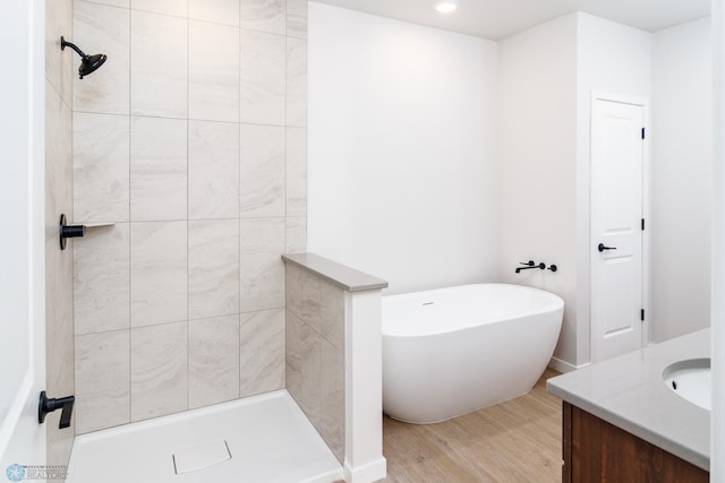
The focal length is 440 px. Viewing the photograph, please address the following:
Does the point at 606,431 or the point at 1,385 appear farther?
the point at 606,431

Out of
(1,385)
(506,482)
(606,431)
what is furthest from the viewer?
(506,482)

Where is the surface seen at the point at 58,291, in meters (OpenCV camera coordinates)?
(-1.25, 0.21, 1.81)

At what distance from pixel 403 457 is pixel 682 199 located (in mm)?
2921

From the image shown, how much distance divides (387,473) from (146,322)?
5.17 feet

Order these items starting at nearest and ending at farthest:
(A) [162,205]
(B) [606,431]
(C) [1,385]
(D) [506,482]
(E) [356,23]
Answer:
(C) [1,385]
(B) [606,431]
(D) [506,482]
(A) [162,205]
(E) [356,23]

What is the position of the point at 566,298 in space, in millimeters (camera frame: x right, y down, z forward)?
(1516, 420, 3258)

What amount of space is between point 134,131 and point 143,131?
0.15 ft

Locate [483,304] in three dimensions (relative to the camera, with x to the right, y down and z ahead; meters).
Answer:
(0.96, 0.51, 3.50)

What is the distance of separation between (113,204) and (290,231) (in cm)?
103

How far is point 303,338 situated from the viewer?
8.56 ft

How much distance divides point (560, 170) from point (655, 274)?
4.24 feet

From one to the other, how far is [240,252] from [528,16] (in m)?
2.67

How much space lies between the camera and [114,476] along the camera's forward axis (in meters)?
2.08

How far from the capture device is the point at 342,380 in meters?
2.12

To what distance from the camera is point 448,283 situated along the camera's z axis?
3.63 metres

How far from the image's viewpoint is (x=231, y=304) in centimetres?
276

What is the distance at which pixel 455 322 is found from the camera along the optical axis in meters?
3.37

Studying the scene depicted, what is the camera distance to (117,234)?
2.44m

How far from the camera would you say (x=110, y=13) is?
2.35 m

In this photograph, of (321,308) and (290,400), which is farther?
(290,400)

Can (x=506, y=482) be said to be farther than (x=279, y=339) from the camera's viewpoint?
No

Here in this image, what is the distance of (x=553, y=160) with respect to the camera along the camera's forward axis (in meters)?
3.33
